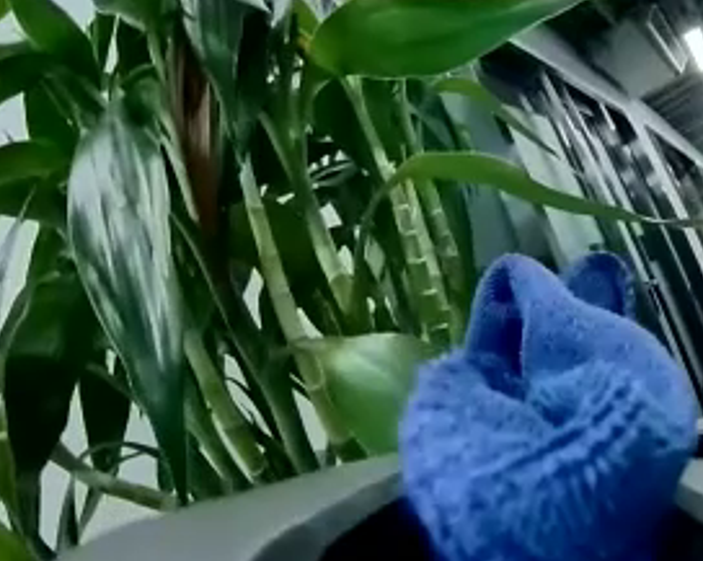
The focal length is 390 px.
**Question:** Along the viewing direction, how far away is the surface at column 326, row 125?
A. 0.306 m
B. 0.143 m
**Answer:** A

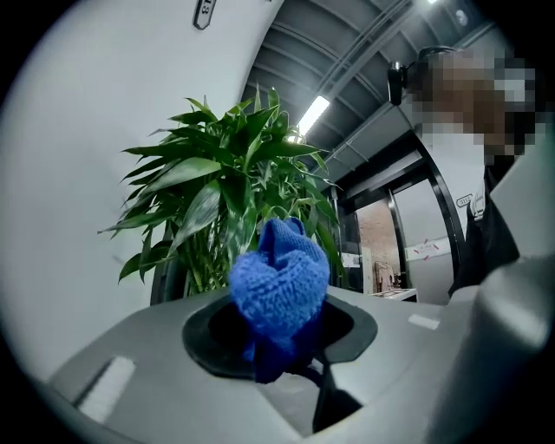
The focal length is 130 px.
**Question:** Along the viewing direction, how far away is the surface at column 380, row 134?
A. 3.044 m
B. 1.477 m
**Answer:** B

